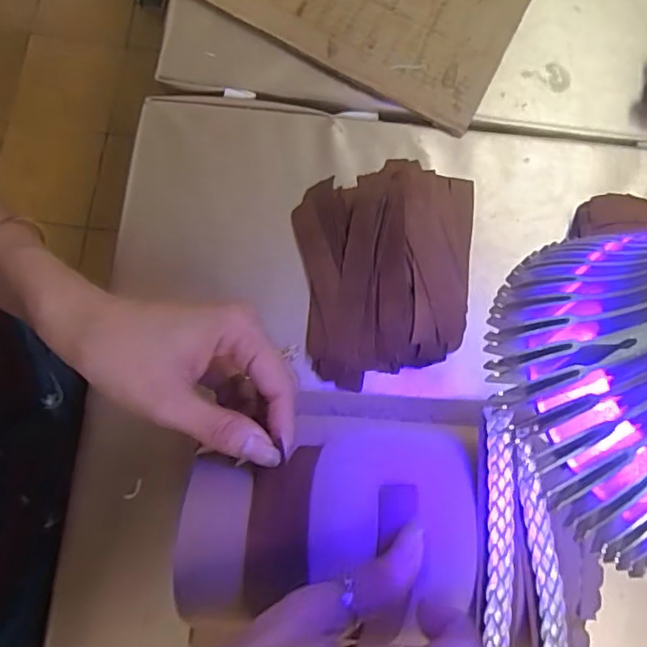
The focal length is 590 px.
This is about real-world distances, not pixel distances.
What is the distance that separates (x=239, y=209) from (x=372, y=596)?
0.919ft

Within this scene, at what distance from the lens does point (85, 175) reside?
45.06 inches

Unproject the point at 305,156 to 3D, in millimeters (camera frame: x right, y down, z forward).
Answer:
(-12, -125, 427)

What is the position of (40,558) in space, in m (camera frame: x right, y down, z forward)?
(-0.194, 0.161, 0.452)

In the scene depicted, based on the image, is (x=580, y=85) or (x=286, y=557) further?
(x=580, y=85)

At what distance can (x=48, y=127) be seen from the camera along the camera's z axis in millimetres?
1152

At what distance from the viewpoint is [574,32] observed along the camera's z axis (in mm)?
430

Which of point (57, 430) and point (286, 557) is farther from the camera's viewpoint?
point (57, 430)

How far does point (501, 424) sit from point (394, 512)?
0.236 ft

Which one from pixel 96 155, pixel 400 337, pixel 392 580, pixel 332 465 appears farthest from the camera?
pixel 96 155

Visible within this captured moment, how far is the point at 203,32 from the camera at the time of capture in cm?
44.2

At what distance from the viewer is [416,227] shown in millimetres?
387

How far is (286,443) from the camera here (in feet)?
0.96

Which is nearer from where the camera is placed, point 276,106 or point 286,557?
point 286,557

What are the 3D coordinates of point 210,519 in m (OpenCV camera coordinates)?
(-0.051, 0.089, 0.289)

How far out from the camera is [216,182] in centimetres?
43.4

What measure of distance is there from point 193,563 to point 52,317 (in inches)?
5.19

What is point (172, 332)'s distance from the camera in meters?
0.29

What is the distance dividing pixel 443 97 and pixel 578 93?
111 millimetres

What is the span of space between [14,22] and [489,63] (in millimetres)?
1401

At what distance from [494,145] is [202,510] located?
1.027ft

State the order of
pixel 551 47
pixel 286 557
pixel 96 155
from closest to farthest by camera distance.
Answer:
1. pixel 286 557
2. pixel 551 47
3. pixel 96 155

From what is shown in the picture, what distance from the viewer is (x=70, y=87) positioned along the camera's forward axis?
3.778 ft
